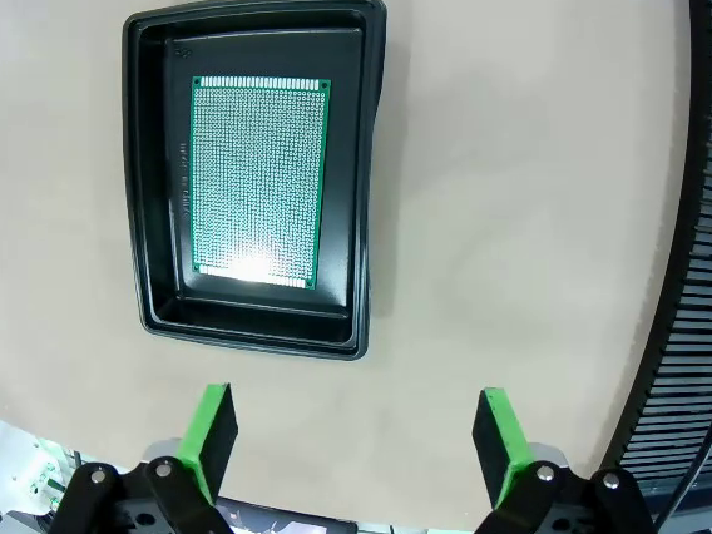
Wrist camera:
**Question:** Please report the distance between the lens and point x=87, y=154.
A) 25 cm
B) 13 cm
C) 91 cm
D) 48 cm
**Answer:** A

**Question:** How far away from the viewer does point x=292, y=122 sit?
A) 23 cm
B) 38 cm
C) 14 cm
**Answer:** A

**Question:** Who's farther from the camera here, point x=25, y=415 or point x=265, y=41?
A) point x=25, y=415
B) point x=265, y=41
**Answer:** A

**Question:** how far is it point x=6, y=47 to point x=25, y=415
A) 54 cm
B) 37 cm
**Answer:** B

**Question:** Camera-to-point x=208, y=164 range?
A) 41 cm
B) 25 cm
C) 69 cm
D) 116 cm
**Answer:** B

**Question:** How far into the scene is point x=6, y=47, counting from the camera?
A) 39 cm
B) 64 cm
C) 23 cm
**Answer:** C

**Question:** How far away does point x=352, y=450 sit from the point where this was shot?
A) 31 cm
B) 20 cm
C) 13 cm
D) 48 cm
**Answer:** A

